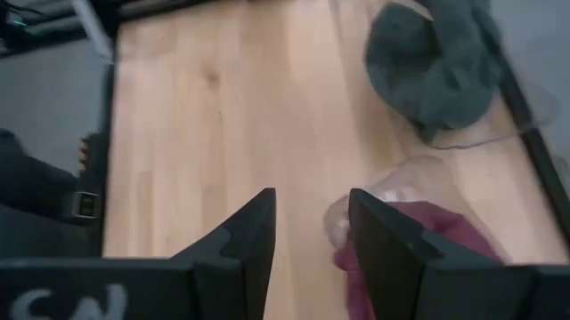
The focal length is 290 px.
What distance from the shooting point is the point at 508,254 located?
0.405 metres

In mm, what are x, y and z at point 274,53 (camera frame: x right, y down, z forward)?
(-17, -210, 577)

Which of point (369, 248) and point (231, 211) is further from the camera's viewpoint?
point (231, 211)

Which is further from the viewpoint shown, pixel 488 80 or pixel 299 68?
pixel 299 68

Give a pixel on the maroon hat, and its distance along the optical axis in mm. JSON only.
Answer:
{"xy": [451, 228], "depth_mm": 307}

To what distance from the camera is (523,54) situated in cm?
48.9

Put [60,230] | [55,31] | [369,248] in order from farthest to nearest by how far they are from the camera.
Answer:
1. [55,31]
2. [60,230]
3. [369,248]

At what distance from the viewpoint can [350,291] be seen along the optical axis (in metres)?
0.319

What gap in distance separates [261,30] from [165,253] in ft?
1.536

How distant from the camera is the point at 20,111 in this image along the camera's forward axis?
65.4 cm

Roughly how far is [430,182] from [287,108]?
27.3 cm

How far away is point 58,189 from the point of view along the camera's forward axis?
56.4 centimetres

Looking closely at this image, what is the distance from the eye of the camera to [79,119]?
2.024 ft

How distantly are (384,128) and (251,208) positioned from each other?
17.68 inches

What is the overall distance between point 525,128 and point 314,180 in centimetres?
33.4

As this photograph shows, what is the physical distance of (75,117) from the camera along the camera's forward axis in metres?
0.621

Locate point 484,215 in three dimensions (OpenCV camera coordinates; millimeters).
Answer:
(298, 84, 425)

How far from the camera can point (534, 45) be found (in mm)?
494
